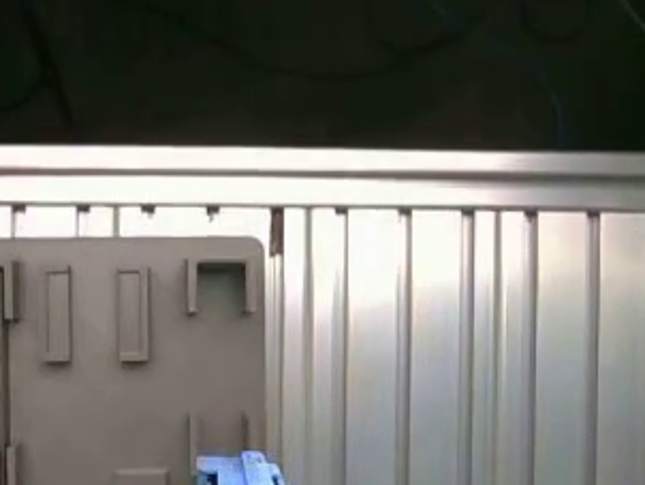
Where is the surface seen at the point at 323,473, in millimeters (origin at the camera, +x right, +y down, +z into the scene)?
(1, 144, 520)

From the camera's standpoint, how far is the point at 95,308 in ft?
1.629

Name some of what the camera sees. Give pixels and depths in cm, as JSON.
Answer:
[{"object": "grey slotted fixture plate", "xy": [92, 417], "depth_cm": 49.1}]

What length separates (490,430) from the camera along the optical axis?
0.539m

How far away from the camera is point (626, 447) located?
55.3 cm

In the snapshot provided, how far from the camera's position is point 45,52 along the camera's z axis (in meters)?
1.340

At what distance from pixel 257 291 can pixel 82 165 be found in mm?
133

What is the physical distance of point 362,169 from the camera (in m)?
0.541

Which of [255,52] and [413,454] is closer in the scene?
[413,454]

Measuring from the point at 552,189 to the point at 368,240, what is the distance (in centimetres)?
12.0

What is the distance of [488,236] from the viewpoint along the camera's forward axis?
55.1 centimetres

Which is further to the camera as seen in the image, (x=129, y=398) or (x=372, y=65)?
(x=372, y=65)

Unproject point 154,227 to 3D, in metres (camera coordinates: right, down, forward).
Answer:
(-0.104, -0.009, 0.518)

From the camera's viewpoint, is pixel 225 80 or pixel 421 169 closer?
pixel 421 169

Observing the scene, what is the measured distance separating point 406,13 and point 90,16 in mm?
507

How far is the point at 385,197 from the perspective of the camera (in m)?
0.543

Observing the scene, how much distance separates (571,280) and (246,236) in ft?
0.680

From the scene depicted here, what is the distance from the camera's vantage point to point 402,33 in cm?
143.5
